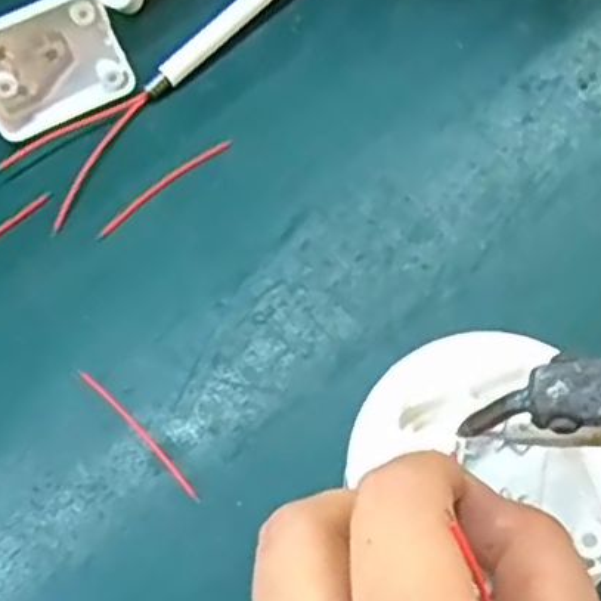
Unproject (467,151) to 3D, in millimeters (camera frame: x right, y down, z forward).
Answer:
(56, -50, 308)

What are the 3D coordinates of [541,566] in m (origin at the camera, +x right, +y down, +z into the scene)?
(0.047, 0.051, 0.172)

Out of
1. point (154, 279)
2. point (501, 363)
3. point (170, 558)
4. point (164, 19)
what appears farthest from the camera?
point (164, 19)

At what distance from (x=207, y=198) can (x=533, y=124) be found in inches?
4.45

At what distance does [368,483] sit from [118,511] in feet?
0.434

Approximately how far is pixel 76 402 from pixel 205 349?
44 millimetres

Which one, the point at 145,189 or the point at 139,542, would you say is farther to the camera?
the point at 145,189

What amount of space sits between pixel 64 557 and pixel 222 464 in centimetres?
5.4

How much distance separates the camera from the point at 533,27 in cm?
32.3

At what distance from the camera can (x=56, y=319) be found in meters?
0.294

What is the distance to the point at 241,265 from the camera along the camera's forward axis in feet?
0.976

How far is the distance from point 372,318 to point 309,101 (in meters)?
0.081

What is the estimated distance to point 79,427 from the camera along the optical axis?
11.13 inches

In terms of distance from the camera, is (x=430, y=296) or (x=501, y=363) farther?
(x=430, y=296)

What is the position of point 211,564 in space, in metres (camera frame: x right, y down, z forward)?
(-0.026, 0.078, 0.266)

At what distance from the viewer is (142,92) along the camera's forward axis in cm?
31.5

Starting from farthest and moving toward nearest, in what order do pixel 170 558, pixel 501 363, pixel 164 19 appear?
1. pixel 164 19
2. pixel 170 558
3. pixel 501 363

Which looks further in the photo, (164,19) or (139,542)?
(164,19)

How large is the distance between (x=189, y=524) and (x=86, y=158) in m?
0.129

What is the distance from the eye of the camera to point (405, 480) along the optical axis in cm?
15.9

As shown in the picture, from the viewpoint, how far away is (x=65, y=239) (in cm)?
30.2

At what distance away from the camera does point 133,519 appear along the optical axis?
27.1cm

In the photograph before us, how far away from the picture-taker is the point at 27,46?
0.305 metres
